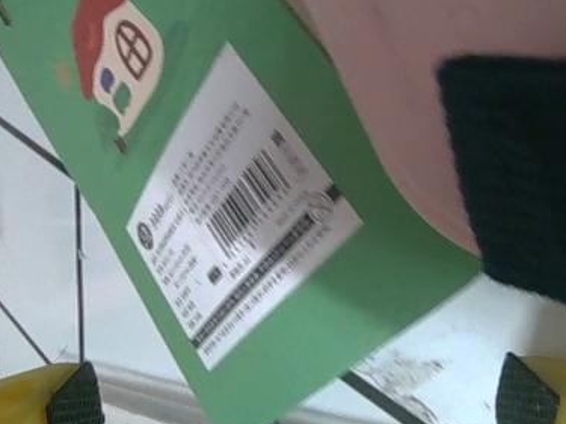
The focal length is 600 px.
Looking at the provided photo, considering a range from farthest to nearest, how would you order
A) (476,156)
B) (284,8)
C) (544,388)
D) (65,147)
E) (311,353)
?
(65,147) > (311,353) > (284,8) > (544,388) > (476,156)

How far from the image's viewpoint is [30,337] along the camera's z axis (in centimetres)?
27.2

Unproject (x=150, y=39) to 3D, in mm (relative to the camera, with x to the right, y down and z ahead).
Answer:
(-28, -37, 124)

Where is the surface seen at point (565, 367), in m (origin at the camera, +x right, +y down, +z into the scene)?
(0.040, 0.022, 0.085)

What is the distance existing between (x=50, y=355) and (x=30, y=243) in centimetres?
5.0

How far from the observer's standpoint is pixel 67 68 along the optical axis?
5.99 inches

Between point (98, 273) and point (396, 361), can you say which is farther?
point (98, 273)

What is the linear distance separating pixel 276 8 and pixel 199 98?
2.7 centimetres

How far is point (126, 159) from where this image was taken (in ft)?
0.475

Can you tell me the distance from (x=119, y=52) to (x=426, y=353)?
0.091 metres

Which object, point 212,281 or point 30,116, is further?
point 30,116

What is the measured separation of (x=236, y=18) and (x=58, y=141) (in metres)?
0.084

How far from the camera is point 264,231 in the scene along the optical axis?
117 millimetres

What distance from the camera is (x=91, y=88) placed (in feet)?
0.480

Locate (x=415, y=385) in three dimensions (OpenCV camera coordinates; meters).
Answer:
(0.025, 0.033, 0.115)

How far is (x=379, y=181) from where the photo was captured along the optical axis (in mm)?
97

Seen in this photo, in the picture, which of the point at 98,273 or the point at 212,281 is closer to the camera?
the point at 212,281

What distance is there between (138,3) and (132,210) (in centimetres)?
5.1

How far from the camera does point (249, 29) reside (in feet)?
0.344

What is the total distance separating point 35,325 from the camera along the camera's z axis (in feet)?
0.862

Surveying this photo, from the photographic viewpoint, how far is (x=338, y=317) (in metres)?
0.111

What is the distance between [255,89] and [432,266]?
44 mm

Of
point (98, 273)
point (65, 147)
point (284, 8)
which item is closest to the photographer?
point (284, 8)
